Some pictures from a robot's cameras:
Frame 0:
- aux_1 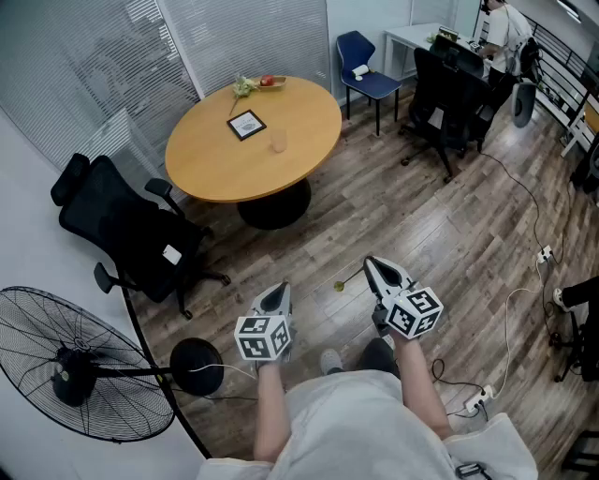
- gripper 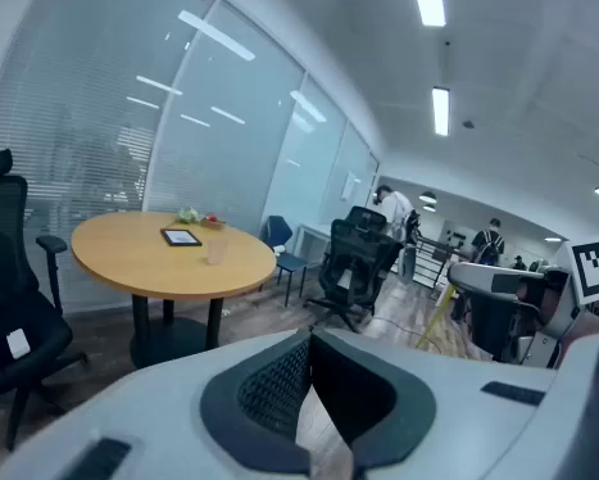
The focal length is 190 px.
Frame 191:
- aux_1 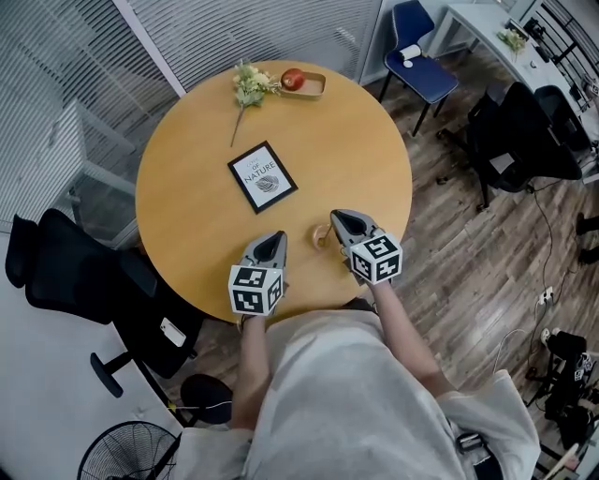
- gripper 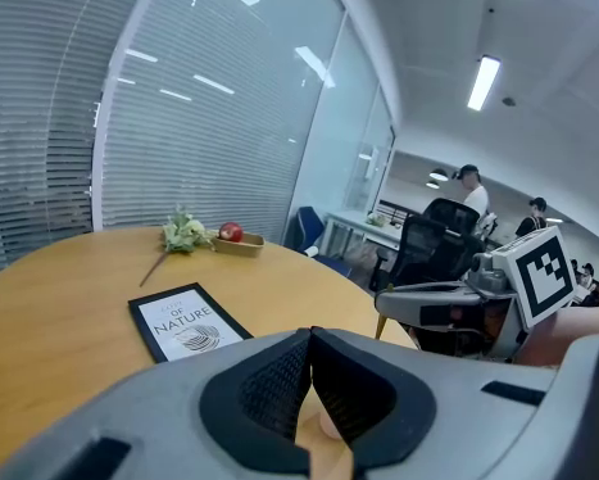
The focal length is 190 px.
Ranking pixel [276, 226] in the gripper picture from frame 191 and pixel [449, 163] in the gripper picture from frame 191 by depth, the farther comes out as pixel [449, 163] in the gripper picture from frame 191.
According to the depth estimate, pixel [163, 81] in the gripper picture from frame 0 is 86.2cm from the camera.
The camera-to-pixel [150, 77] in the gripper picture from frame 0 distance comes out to 79.5cm.
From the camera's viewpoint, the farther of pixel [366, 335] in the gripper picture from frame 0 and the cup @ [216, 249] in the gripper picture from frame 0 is pixel [366, 335] in the gripper picture from frame 0.
